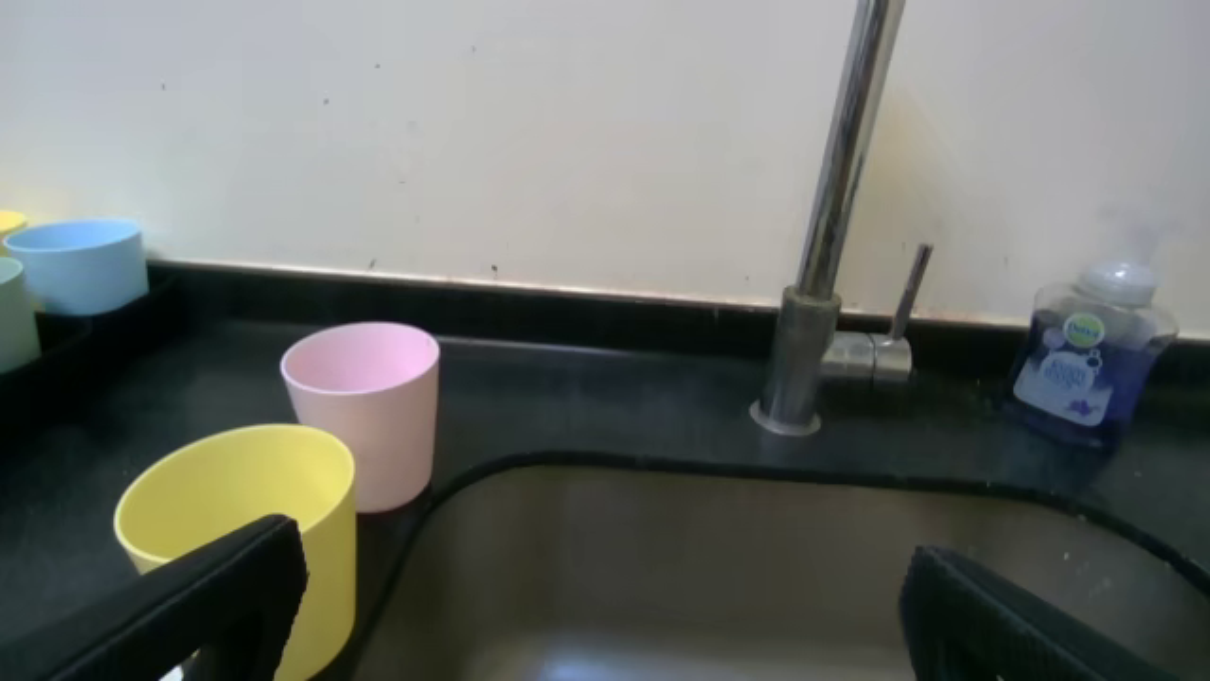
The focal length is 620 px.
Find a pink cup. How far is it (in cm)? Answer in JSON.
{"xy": [363, 409], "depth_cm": 29.8}
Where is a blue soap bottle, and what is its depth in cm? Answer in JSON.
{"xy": [1078, 360], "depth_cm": 42.5}
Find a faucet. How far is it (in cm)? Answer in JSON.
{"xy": [830, 226], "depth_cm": 38.2}
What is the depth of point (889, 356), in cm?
40.8
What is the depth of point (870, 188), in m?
0.484
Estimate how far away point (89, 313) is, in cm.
44.8
